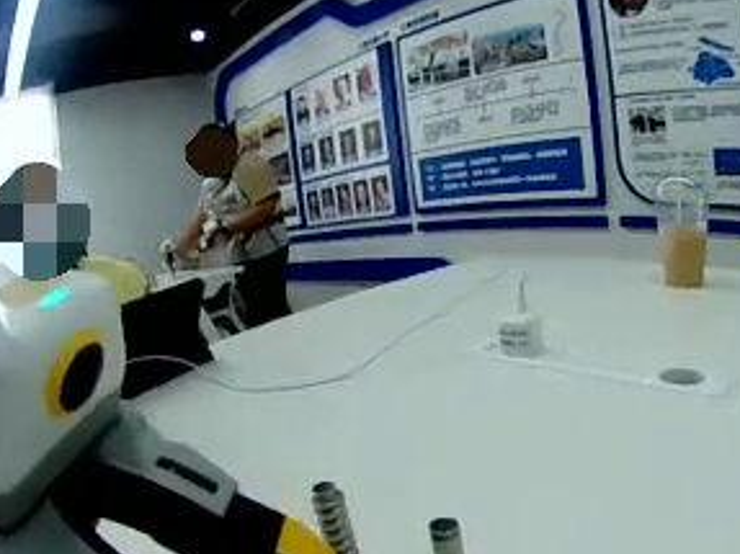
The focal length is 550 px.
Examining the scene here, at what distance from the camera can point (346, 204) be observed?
3.652m

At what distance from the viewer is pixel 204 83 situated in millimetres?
4955

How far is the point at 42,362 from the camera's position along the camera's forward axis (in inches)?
5.16

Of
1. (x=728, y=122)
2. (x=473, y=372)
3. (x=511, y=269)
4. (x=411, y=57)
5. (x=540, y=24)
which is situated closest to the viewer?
(x=473, y=372)

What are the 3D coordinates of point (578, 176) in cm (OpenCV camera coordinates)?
(90.5, -48.6, 230.3)

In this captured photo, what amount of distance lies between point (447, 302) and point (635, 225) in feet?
5.417

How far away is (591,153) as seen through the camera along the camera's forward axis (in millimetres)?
2226

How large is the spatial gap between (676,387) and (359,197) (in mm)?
3212

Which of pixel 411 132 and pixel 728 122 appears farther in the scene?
pixel 411 132

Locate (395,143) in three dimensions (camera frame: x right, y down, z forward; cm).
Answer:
(12.4, -79.9, 316.9)

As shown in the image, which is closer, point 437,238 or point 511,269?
point 511,269

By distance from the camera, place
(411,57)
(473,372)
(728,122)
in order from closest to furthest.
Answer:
(473,372)
(728,122)
(411,57)

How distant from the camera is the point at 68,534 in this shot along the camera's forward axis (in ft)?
0.467

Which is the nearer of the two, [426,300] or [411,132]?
[426,300]

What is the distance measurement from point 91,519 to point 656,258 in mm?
2321

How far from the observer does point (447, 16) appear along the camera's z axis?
2.678 metres

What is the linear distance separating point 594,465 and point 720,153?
1.985 m

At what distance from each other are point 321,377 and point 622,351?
320mm

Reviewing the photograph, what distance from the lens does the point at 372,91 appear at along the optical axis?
3228mm

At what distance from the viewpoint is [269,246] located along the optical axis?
2621 mm

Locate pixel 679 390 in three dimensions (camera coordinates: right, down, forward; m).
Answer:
(0.253, 0.086, 0.388)

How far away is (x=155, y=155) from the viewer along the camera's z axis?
4.720 m

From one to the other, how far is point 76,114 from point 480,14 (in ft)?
11.712
